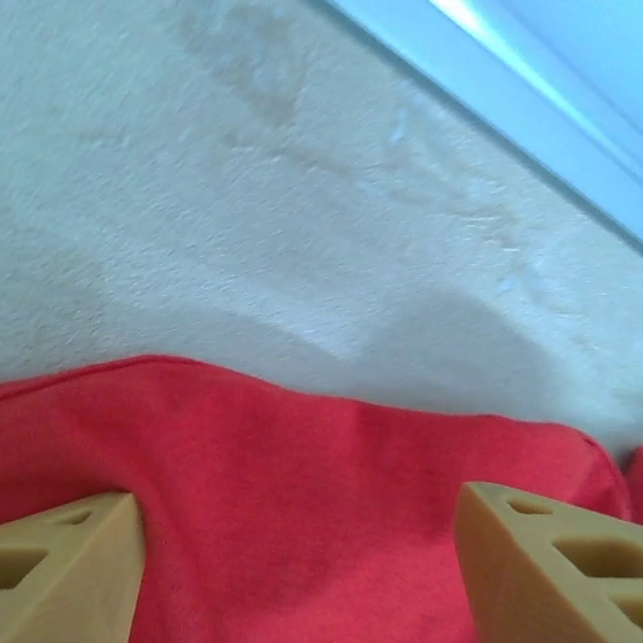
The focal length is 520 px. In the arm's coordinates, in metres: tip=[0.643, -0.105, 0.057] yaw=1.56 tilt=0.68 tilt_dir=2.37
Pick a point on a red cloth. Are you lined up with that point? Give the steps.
Red cloth: at (298, 509)
Where the gripper would land if lowered straight down: (253, 482)
Gap right in the image ~ 0.010 m
Gap up in the image ~ -0.007 m
Image right, in the arm's axes = (cos(yaw), sin(yaw)) = (cos(1.56), sin(1.56)) = (0.011, 1.000)
Image up, in the arm's axes = (-sin(yaw), cos(yaw)) = (-1.000, 0.011)
Move = gap right * image right + gap up * image up = 0.010 * (0.011, 1.000) + (-0.007) * (-1.000, 0.011) = (0.007, 0.010) m
New position = tip + move = (0.643, -0.105) + (0.007, 0.010) = (0.650, -0.095) m
Length of the move = sqrt(0.007**2 + 0.010**2) = 0.012 m
Lined up (within 0.02 m)? 0.012 < 0.02, so yes
